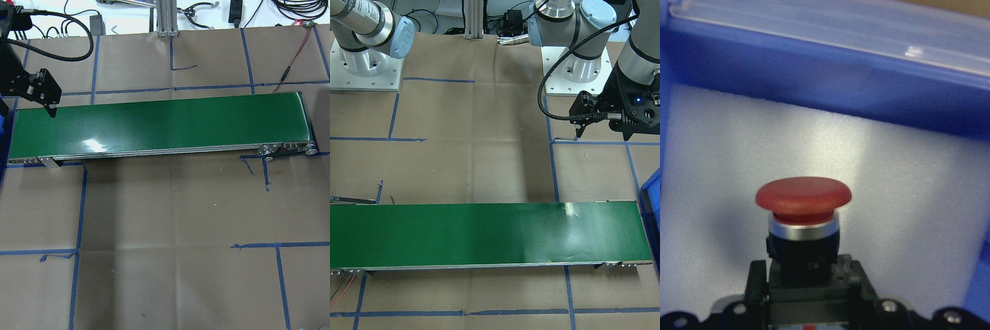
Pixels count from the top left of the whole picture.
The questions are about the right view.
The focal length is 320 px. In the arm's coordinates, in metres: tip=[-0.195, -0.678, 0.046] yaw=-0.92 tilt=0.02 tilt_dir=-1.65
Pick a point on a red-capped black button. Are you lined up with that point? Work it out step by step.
Red-capped black button: pixel (803, 196)
Spot straight below the gripper: (805, 280)
Gap right in the picture ~ -0.001 m
Gap up in the picture ~ 0.048 m
Picture right, in the arm's axes = (cos(yaw), sin(yaw)) = (cos(-0.92), sin(-0.92)) = (0.606, -0.796)
Picture up, in the arm's axes = (-sin(yaw), cos(yaw)) = (0.796, 0.606)
Move = gap right * picture right + gap up * picture up = -0.001 * (0.606, -0.796) + 0.048 * (0.796, 0.606) = (0.038, 0.030) m
Goal = tip + move = (-0.195, -0.678) + (0.038, 0.030) = (-0.157, -0.648) m
Length of the move = sqrt(0.038**2 + 0.030**2) = 0.048 m
Lined up (within 0.02 m)? 0.048 >= 0.02, so no
